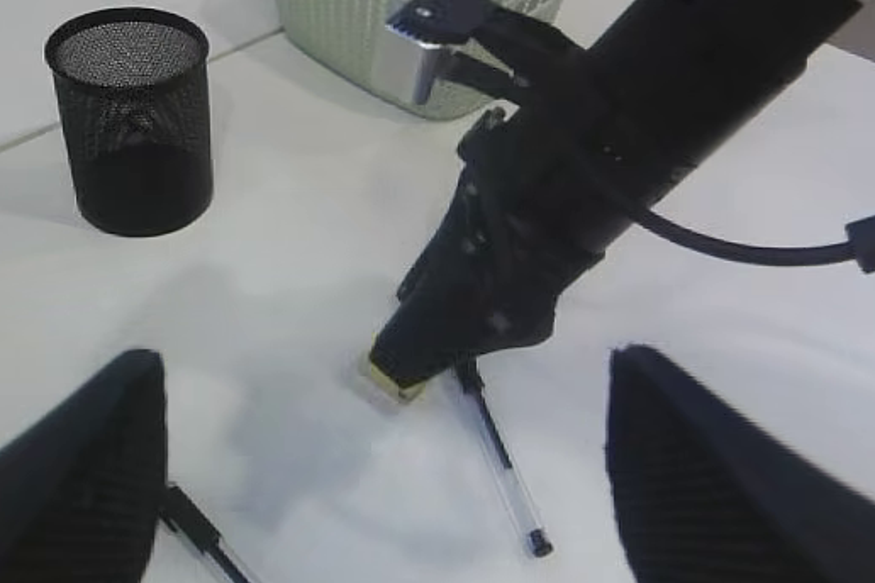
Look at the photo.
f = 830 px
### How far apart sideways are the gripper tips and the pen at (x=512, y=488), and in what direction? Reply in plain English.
Estimate: 2.3 inches to the right.

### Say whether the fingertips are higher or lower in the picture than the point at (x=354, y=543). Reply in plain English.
In the picture, the fingertips appear higher than the point at (x=354, y=543).

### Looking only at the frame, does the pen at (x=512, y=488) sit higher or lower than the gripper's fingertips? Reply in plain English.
In the frame, the pen at (x=512, y=488) appears lower than the gripper's fingertips.

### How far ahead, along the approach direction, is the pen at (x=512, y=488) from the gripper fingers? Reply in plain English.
The pen at (x=512, y=488): 8.0 inches.

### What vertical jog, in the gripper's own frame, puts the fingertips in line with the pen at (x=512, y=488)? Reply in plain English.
Go 7.5 inches down.

